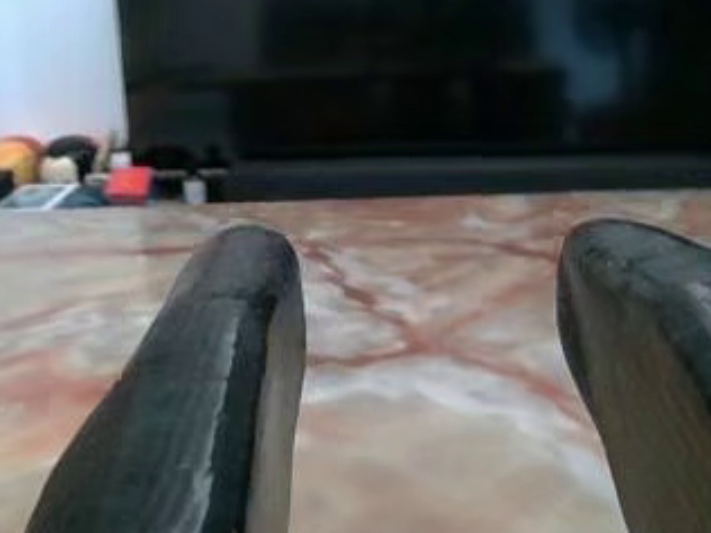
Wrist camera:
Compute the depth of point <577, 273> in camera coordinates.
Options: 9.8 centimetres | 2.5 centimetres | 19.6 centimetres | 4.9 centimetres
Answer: 9.8 centimetres
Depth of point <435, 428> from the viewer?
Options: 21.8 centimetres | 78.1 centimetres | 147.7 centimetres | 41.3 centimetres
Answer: 41.3 centimetres
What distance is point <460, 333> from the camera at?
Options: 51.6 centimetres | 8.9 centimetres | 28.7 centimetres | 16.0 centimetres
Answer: 51.6 centimetres
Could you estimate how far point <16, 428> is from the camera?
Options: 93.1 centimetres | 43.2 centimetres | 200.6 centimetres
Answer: 43.2 centimetres
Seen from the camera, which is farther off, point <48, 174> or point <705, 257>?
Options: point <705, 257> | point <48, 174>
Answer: point <48, 174>
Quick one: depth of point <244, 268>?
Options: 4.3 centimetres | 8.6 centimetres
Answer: 8.6 centimetres
